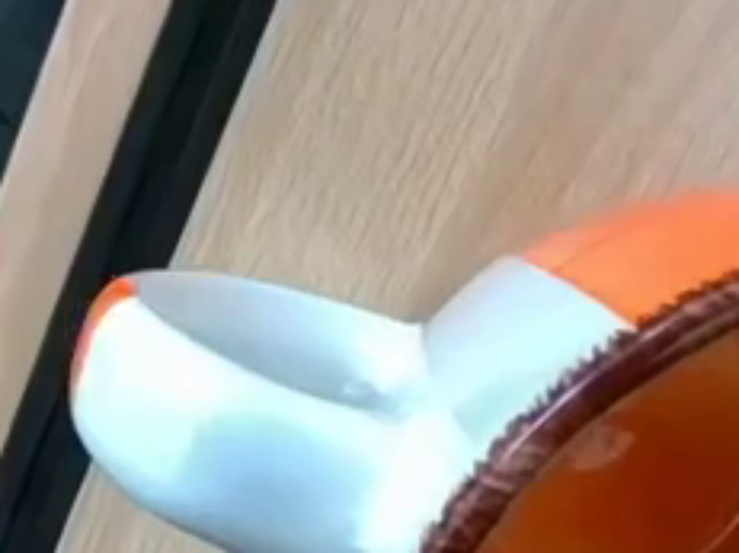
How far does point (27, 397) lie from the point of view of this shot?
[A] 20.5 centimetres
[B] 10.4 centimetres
[A]
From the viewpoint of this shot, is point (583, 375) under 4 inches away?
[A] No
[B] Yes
[B]
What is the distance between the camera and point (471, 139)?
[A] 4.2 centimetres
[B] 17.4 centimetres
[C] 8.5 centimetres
[B]
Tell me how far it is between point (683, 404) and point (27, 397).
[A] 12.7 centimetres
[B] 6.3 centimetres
[A]
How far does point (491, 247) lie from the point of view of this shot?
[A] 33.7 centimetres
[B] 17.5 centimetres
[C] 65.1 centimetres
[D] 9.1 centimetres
[B]
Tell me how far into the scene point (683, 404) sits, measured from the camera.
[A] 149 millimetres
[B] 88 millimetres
[A]
